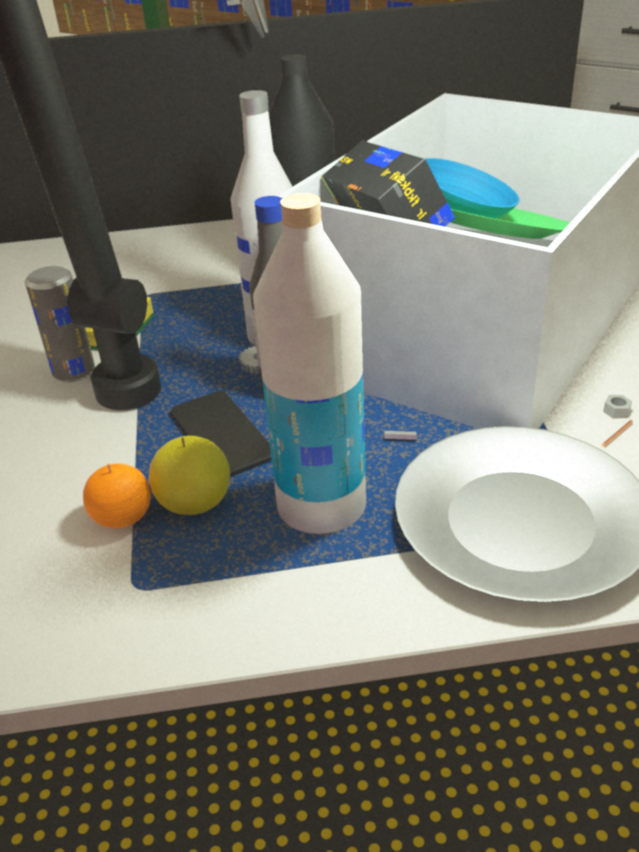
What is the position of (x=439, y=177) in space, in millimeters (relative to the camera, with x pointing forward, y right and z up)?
(1017, 147, 303)

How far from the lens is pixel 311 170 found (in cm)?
102.3

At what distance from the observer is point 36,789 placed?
4.310 ft

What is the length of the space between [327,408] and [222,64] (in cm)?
83.6

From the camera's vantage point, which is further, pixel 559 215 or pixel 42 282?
pixel 559 215

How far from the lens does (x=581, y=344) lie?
953 mm

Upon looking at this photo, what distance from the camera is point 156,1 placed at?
105.81 inches

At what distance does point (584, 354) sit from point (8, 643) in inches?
27.31

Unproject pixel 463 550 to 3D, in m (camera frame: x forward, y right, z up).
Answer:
(0.755, 0.131, -0.113)

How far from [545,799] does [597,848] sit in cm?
9.4

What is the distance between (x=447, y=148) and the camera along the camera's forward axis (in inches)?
46.42

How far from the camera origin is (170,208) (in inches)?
56.58

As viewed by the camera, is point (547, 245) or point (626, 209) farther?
point (547, 245)

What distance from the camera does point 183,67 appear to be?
1305mm

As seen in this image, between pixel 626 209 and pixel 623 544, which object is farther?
pixel 626 209

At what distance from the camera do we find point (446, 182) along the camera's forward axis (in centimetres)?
102.0

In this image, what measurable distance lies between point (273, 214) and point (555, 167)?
0.469m
